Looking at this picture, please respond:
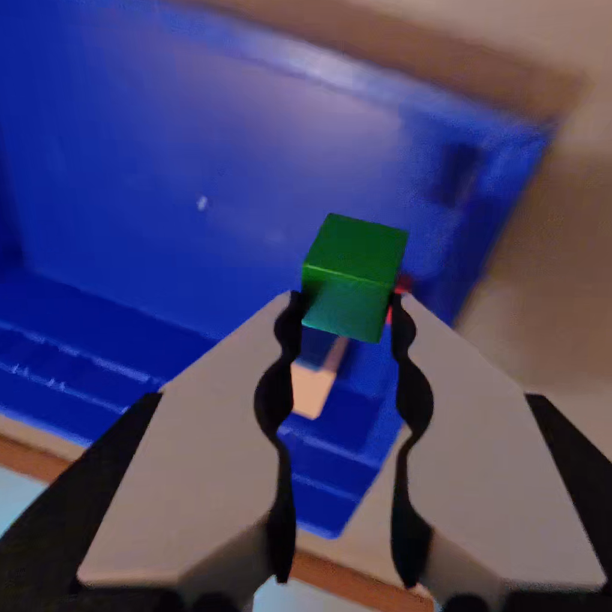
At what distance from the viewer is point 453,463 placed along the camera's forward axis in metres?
0.08

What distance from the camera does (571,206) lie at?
222 millimetres

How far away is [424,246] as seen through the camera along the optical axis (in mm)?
253

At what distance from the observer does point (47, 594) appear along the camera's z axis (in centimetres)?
6.1

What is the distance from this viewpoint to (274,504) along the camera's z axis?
7.1cm

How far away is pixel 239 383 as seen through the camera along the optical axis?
9.8 centimetres

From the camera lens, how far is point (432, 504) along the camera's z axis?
0.07m

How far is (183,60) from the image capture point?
24.6cm

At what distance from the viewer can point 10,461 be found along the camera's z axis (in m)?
0.49
